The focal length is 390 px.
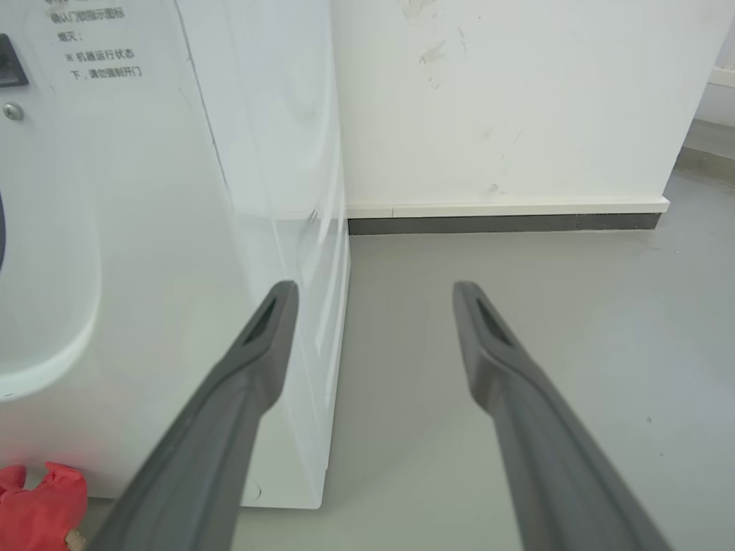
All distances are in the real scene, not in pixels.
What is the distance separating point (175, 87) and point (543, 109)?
0.733 m

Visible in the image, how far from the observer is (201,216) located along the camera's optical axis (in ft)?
0.654

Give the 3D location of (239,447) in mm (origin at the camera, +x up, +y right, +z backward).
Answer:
(-31, -23, -70)

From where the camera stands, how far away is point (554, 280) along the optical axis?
75.8 cm

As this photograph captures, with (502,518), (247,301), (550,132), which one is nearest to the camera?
(247,301)

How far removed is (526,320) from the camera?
2.244 ft

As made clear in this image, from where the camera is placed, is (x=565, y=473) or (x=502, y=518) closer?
(x=565, y=473)

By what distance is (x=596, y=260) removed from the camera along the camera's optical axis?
79.6cm

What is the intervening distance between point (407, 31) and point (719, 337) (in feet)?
2.386

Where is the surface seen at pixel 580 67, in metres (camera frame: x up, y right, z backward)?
(0.367, 0.374, -0.678)

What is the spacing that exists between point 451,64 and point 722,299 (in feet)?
2.116

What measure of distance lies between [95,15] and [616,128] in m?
0.846

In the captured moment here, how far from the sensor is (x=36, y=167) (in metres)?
0.206

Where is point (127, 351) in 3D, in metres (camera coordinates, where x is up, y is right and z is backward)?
(-0.052, -0.165, -0.271)

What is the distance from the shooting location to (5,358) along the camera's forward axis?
31.4 centimetres

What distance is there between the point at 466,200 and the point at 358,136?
10.44 inches

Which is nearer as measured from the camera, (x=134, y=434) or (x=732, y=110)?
(x=134, y=434)

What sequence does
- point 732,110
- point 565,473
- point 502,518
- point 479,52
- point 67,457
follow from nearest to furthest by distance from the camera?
point 565,473, point 67,457, point 502,518, point 479,52, point 732,110

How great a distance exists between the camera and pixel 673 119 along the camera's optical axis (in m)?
0.721

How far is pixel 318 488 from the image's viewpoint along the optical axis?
0.429 m

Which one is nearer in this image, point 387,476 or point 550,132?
point 387,476

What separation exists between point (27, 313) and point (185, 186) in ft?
0.645

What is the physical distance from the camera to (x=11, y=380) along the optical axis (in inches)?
12.54
